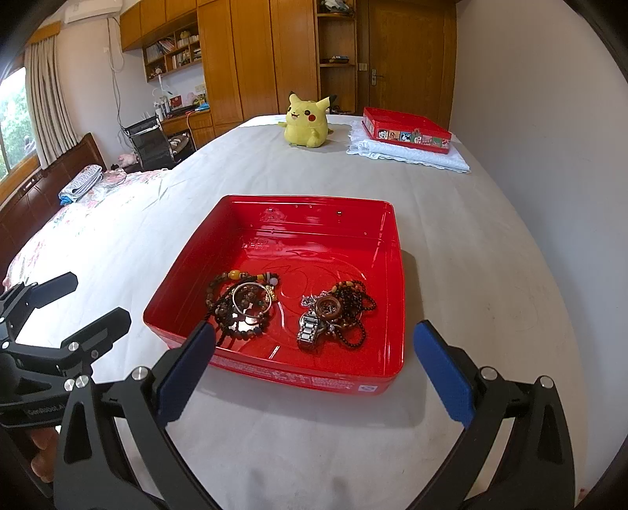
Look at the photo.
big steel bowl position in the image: big steel bowl not visible
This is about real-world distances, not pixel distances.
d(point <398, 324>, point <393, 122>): 621 millimeters
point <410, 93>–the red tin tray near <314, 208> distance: 2495 millimeters
